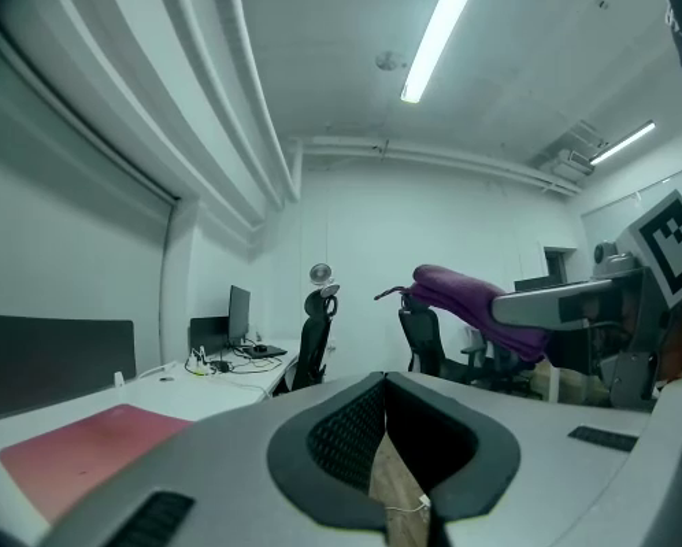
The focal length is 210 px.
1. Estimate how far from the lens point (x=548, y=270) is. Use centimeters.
251.7 centimeters.
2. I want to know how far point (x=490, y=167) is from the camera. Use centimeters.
226.7 centimeters.
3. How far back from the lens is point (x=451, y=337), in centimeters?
217.4 centimeters.
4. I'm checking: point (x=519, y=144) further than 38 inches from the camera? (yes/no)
Yes.
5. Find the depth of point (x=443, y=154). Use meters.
2.171 meters.
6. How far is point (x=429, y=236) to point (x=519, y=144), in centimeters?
224.0 centimeters.
